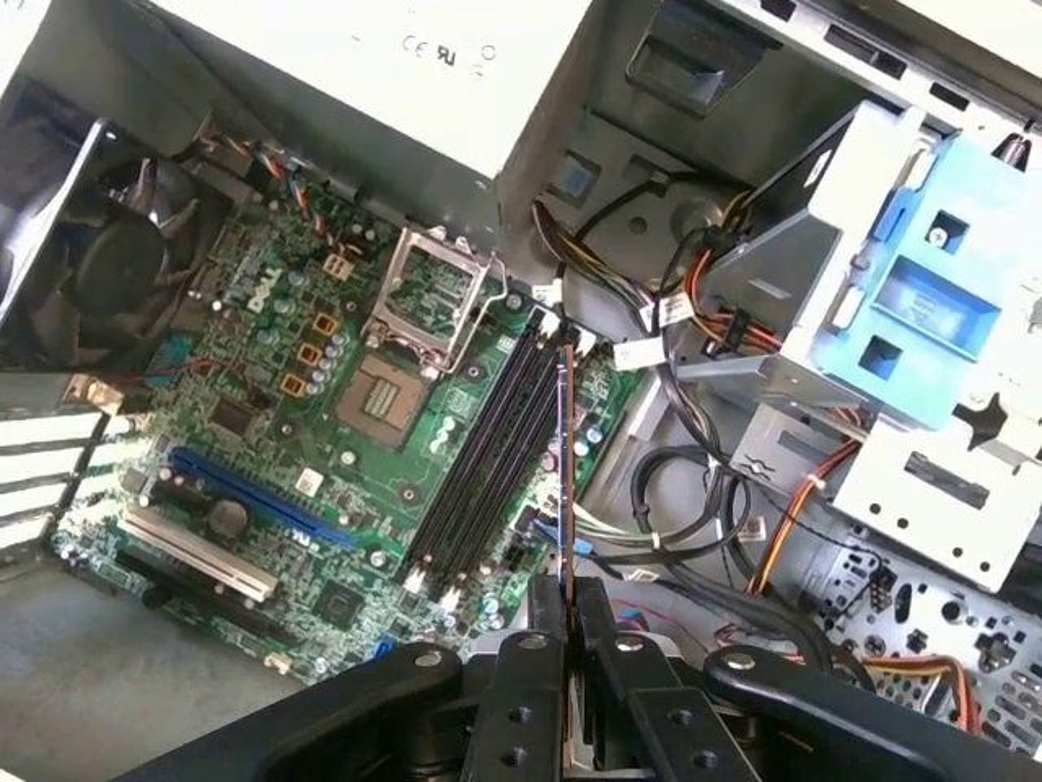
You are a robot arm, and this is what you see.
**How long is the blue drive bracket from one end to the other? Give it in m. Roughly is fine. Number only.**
0.08

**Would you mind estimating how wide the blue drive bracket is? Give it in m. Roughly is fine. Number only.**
0.04

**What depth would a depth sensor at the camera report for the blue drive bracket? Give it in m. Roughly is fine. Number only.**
0.20

